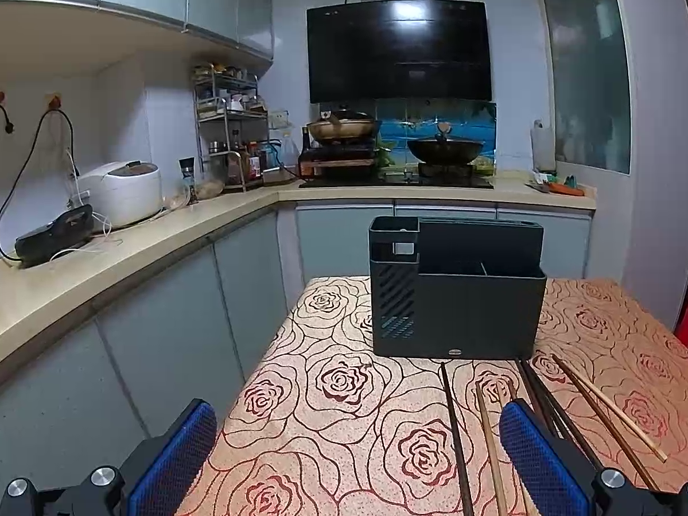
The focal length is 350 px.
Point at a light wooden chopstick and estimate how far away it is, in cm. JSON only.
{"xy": [481, 402], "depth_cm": 34.7}
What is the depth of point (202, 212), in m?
0.976
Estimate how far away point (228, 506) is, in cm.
24.9
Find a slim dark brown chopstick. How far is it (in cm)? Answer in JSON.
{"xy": [456, 431], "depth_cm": 32.0}
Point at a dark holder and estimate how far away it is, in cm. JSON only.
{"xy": [456, 288], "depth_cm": 39.3}
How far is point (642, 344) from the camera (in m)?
0.411
